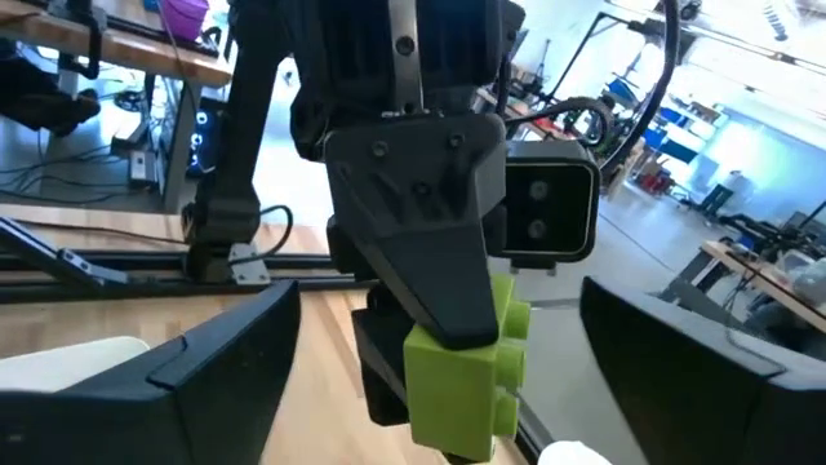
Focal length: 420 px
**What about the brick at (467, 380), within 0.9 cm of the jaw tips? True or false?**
False

